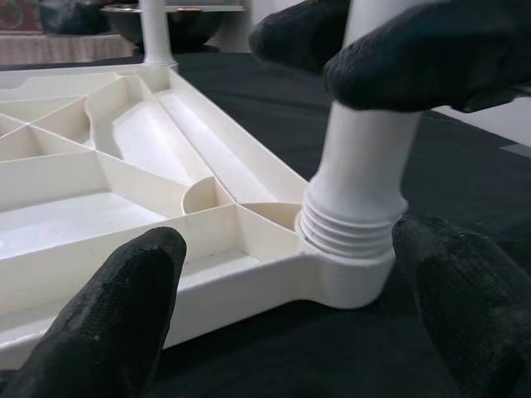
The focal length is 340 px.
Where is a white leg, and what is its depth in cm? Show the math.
Location: (158, 49)
Edge pixels: (143, 34), (167, 32)
Size in the image = sqrt((167 - 143)^2 + (34 - 32)^2) = 24 px
Real size ≈ 3.8 cm
Depth = focal length * real size / size in the image = 340 * 3.8 / 24 = 53.8 cm
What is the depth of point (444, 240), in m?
0.078
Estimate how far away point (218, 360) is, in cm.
16.8
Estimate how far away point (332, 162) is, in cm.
16.1
